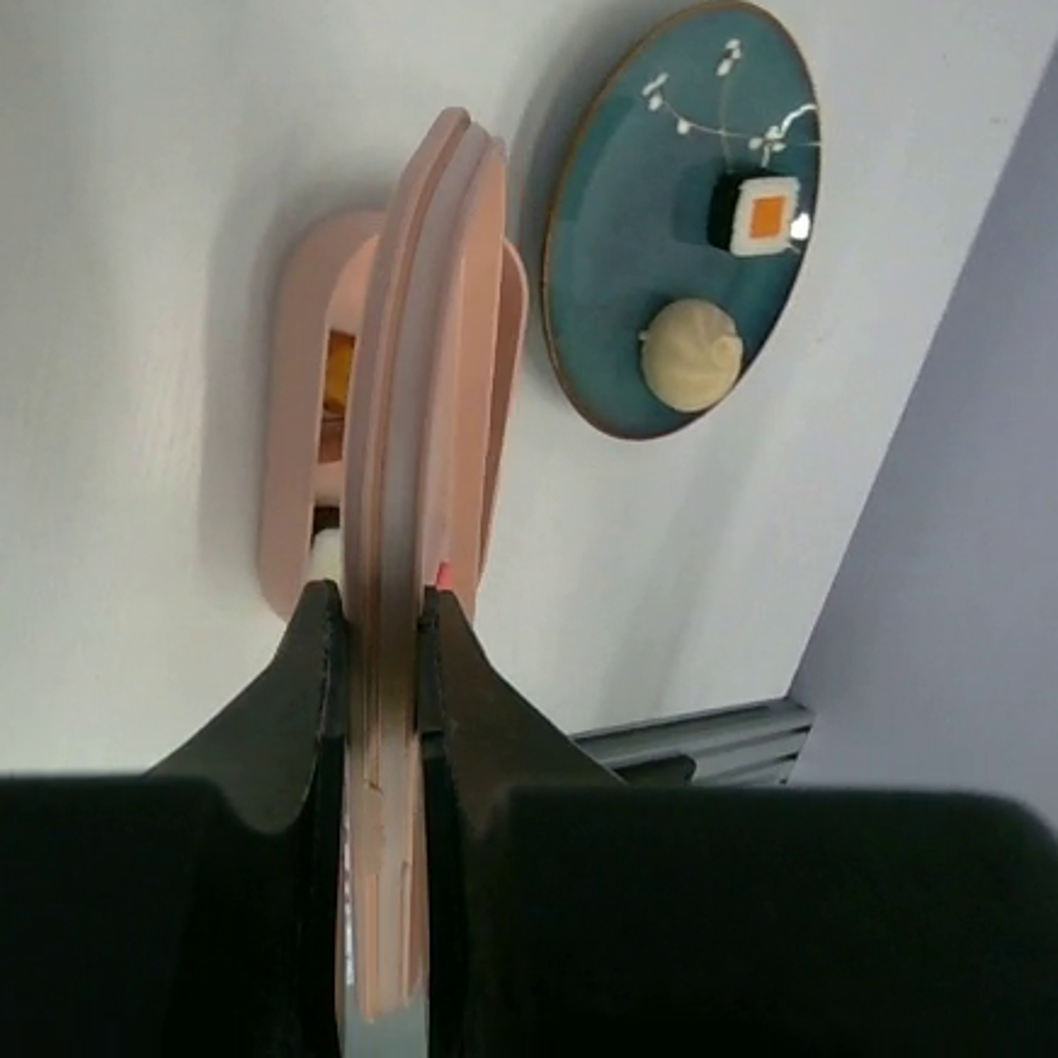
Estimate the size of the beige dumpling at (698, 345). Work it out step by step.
True size ≈ 5.5 cm
Edge pixels: (653, 391), (729, 316)
Size in pixels = √((729 - 653)² + (391 - 316)²) = 107 px
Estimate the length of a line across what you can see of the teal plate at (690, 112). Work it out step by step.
True size ≈ 21.1 cm
Edge pixels: (622, 435), (740, 4)
Size in pixels = √((740 - 622)² + (435 - 4)²) = 447 px
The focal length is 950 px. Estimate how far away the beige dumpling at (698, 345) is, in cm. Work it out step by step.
Distance from the camera = focal length · true size / size in pixels = 950 · 5.5 / 107 = 48.8 cm
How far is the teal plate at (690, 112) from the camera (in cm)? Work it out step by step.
Distance from the camera = focal length · true size / size in pixels = 950 · 21.1 / 447 = 44.8 cm
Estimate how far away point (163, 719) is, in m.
0.411
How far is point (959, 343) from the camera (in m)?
0.812
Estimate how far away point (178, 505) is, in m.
0.378
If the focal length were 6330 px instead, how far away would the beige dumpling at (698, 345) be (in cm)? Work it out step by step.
Distance from the camera = focal length · true size / size in pixels = 6330 · 5.5 / 107 = 325.4 cm
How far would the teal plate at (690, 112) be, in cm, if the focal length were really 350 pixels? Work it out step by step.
Distance from the camera = focal length · true size / size in pixels = 350 · 21.1 / 447 = 16.5 cm
